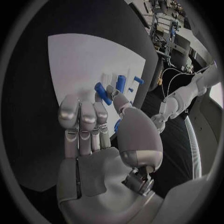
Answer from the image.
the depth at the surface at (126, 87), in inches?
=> 9.4 in
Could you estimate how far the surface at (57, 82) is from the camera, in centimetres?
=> 8.0 cm
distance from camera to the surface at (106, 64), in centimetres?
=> 13.4 cm
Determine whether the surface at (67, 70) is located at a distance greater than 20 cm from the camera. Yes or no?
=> No
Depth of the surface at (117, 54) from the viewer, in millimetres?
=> 141 mm
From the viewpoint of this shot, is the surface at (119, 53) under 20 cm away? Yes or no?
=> Yes
